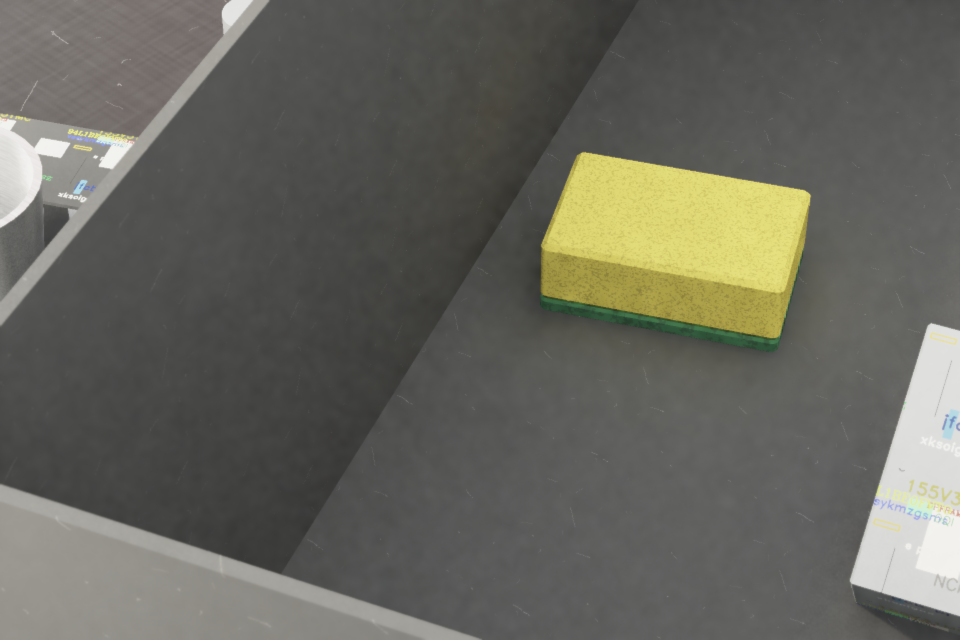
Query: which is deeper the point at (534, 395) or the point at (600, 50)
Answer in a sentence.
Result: I think the point at (600, 50).
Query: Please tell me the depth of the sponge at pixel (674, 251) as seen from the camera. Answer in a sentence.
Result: It's about 83.5 cm away.
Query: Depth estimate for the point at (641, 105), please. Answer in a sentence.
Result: That's 95.1 cm.
